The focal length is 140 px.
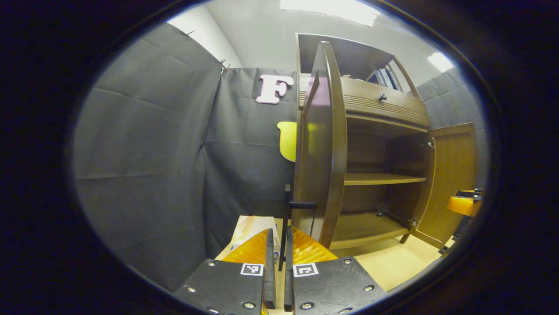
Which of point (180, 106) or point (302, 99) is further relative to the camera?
point (180, 106)

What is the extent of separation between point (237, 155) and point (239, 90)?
2.076ft

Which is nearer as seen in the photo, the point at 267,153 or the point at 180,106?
the point at 180,106

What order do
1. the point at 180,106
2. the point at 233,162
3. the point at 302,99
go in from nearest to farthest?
the point at 302,99 < the point at 180,106 < the point at 233,162

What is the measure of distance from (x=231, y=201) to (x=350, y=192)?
79.4cm

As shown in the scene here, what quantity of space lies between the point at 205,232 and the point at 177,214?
1.062 feet

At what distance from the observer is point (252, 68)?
3.580 ft

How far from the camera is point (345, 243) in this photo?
15.95 inches

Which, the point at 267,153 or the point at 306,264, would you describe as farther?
the point at 267,153

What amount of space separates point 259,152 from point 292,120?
0.388 m

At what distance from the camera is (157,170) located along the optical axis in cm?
48.9

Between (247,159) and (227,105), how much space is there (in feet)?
1.647

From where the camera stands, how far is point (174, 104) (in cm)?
58.2

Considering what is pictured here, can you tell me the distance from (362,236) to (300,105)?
2.082 ft

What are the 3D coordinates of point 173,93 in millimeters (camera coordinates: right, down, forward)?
(-620, -437, 563)

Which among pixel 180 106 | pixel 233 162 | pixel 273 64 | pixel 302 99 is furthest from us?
pixel 273 64

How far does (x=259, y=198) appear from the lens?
0.970m

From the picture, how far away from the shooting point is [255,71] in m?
1.075

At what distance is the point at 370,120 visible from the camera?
0.383 meters

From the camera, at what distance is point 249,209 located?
955mm

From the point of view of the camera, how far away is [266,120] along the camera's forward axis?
103.0 centimetres

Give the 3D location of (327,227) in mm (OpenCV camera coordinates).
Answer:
(45, 71, 109)

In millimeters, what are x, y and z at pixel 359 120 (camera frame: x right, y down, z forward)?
(271, -148, 394)
